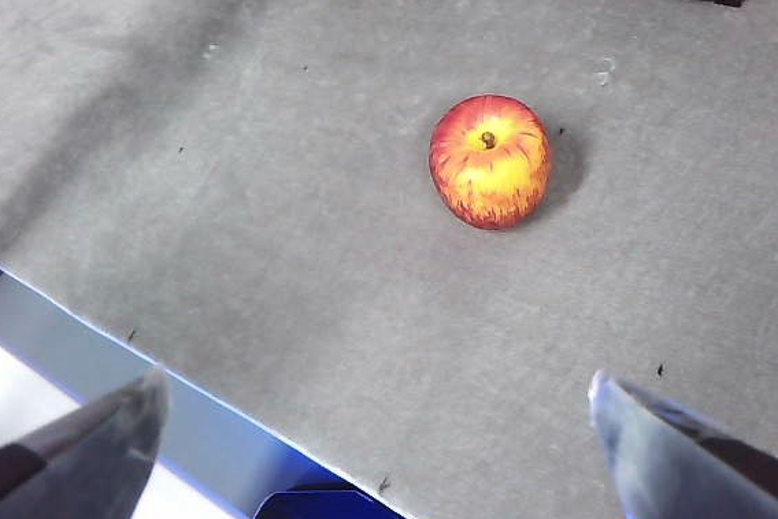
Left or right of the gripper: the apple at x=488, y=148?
right
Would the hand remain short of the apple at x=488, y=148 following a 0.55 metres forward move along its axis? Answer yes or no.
No.
